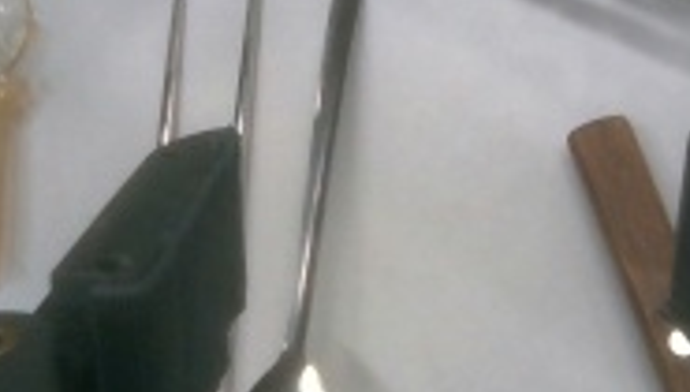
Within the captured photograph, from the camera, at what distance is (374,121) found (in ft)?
0.788

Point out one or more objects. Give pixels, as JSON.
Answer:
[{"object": "wooden-handled utensil", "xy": [658, 300]}]

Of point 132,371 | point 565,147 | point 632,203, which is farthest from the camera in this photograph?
point 565,147

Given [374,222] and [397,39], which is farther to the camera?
[397,39]

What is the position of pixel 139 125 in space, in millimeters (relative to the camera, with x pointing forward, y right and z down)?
(274, -68, -24)

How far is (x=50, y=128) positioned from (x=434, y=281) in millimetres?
155

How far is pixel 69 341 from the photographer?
2.72 inches

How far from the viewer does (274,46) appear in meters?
0.269

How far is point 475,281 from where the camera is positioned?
207 mm

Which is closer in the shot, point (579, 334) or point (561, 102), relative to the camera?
point (579, 334)

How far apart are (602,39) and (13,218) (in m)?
0.196

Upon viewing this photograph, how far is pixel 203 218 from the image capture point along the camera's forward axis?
0.083 meters

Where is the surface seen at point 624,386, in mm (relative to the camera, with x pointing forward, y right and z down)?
(182, 63, 43)

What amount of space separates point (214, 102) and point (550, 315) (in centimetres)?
13.0

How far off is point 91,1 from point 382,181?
6.06 inches

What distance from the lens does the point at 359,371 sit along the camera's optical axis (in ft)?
0.678

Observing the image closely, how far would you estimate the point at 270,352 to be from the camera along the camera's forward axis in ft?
0.716

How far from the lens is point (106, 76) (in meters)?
0.291
